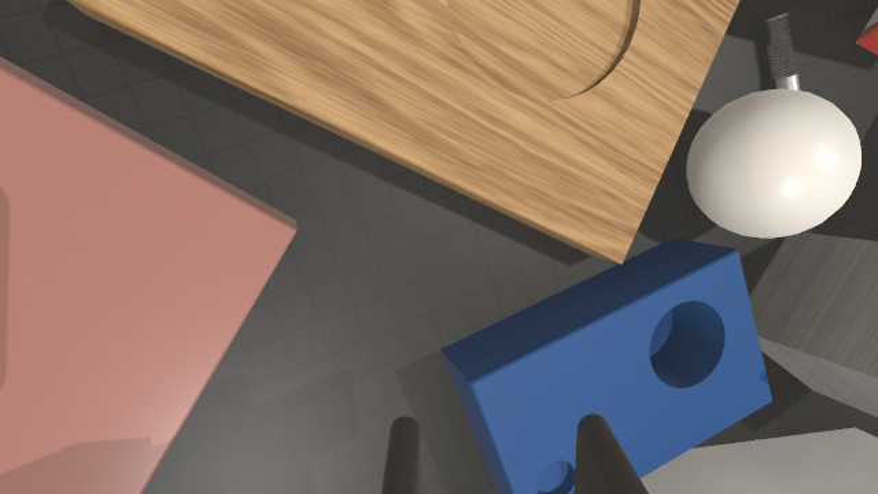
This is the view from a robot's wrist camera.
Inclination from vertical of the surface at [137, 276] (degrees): 90
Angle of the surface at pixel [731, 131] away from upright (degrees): 12
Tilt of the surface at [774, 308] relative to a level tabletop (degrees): 90
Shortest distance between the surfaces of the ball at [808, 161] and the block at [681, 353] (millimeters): 5
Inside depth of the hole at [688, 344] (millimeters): 20
